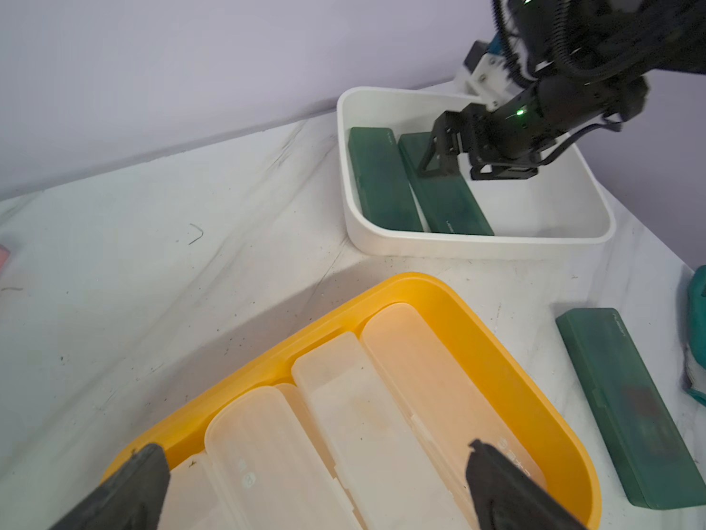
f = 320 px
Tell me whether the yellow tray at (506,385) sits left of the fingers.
No.
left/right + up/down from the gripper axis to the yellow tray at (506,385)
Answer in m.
Right: 0.177 m; down: 0.136 m.
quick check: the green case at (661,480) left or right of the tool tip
Right.
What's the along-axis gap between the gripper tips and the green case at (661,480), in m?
Roughly 0.137 m.
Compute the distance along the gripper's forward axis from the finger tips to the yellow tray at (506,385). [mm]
Roughly 171 mm.
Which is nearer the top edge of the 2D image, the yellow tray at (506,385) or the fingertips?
The yellow tray at (506,385).
